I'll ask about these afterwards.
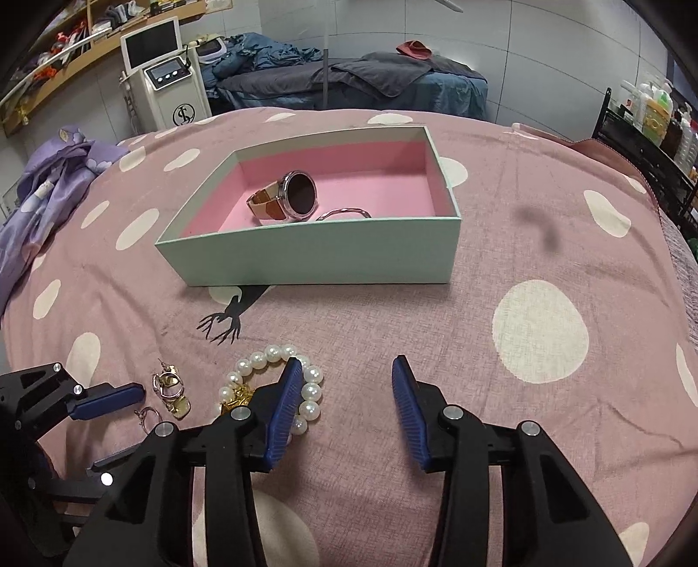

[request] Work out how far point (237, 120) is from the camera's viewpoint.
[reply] Close to 420 millimetres.
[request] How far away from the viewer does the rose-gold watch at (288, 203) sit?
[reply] Roughly 196 millimetres.
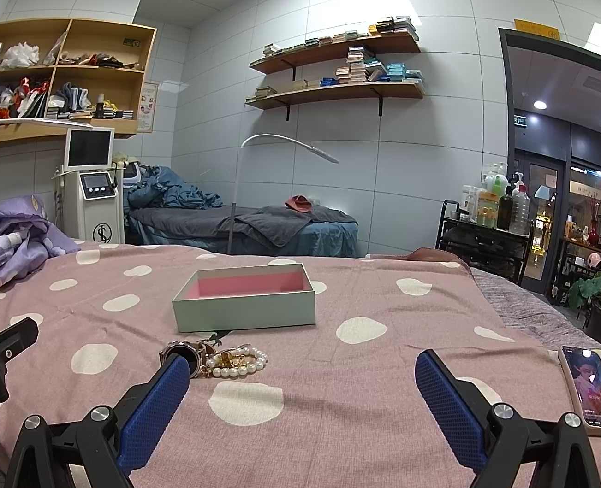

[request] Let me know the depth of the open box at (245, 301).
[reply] About 364 millimetres from the camera.
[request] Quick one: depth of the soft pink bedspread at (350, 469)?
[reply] Looks like 142 millimetres.
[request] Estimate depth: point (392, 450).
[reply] Estimated at 154 millimetres.
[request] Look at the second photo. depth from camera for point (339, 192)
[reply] Approximately 1715 millimetres.
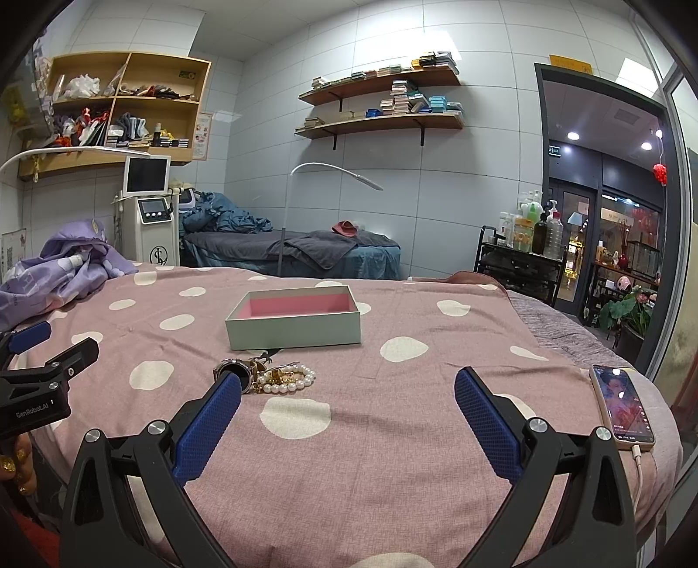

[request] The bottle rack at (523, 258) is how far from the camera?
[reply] About 820 millimetres from the camera.
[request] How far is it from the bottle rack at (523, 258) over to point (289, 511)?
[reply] Roughly 1005 millimetres in a straight line.
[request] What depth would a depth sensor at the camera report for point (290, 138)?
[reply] That's 2021 millimetres.
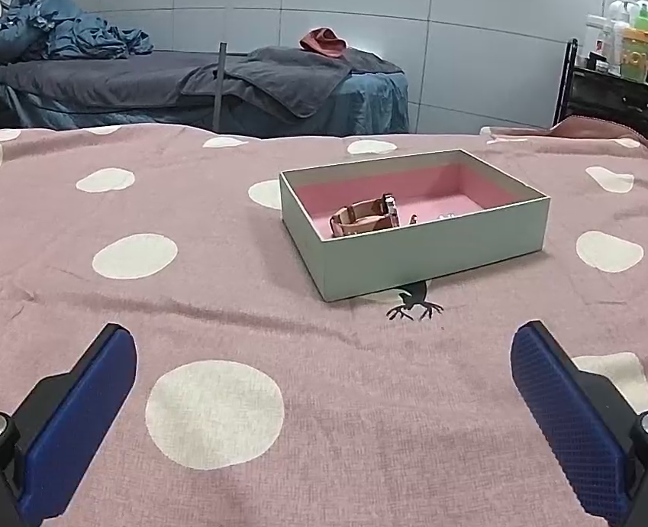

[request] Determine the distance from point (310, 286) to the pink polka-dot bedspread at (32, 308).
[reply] Roughly 199 millimetres in a straight line.
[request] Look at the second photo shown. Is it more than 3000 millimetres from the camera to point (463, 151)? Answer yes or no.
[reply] no
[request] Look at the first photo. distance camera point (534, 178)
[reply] That's 210 millimetres.
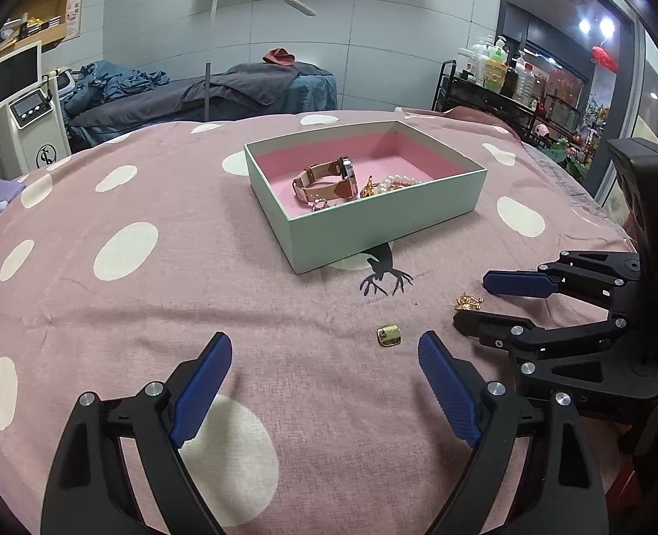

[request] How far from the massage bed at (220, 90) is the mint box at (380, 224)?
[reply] ~824 millimetres
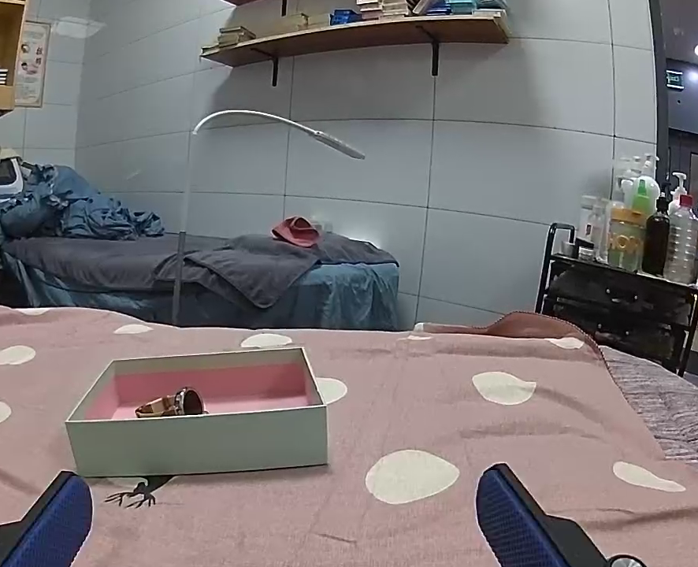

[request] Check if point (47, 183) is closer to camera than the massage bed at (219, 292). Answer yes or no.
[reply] no
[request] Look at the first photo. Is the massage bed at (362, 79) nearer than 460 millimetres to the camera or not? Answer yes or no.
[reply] no
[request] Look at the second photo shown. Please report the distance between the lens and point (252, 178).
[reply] I'd say 2144 millimetres.
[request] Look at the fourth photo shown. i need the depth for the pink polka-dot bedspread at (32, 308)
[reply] Estimated at 274 millimetres.
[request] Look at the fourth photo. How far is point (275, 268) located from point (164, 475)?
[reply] Best guess: 198 millimetres.
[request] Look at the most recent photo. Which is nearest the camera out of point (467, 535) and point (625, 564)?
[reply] Point (625, 564), it seems.
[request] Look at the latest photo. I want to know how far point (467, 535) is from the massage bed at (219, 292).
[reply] Just about 931 millimetres.
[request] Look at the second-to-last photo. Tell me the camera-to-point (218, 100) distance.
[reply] 693 millimetres from the camera.
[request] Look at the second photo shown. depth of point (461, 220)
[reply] It's roughly 888 millimetres from the lens.
